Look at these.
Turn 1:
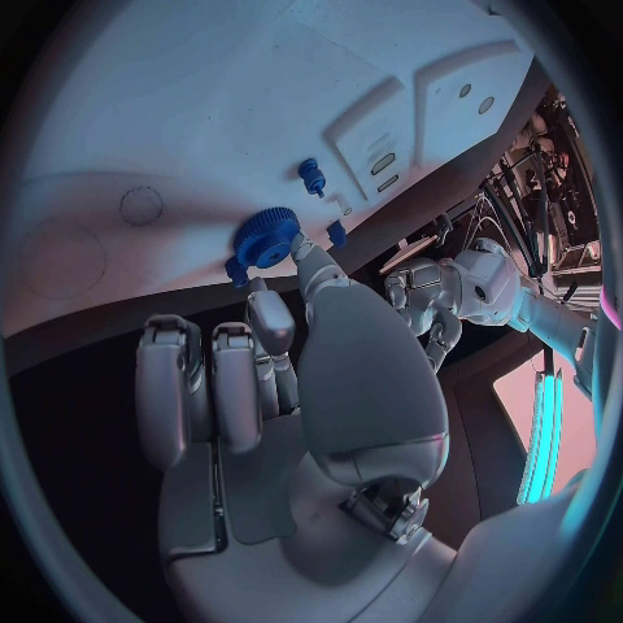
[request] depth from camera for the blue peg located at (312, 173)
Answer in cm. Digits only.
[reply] 9.7
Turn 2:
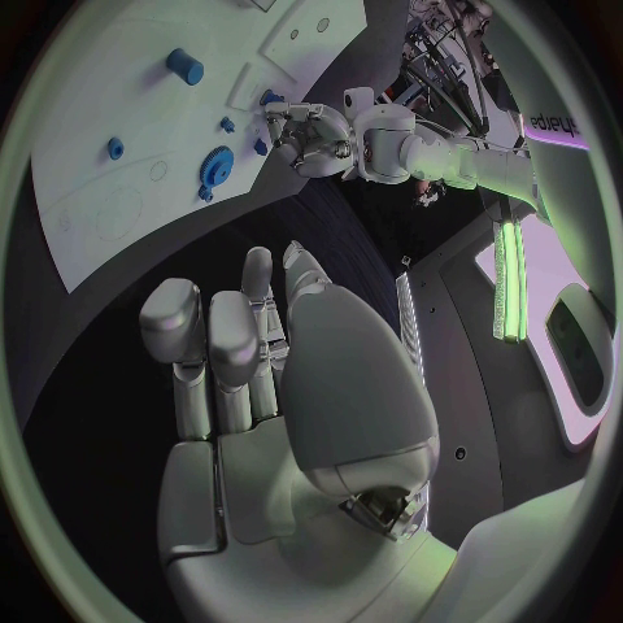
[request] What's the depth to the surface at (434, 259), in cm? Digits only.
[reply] 214.1
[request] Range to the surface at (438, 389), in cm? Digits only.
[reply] 116.9
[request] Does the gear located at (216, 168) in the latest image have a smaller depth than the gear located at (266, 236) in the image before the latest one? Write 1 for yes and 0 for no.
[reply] 0
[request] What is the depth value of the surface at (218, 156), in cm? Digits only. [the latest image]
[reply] 19.5
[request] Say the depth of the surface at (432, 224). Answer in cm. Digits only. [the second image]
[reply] 213.6
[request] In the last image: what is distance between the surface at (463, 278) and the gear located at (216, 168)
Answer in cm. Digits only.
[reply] 238.7
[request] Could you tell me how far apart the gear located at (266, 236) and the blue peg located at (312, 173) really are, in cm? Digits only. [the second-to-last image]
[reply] 5.4
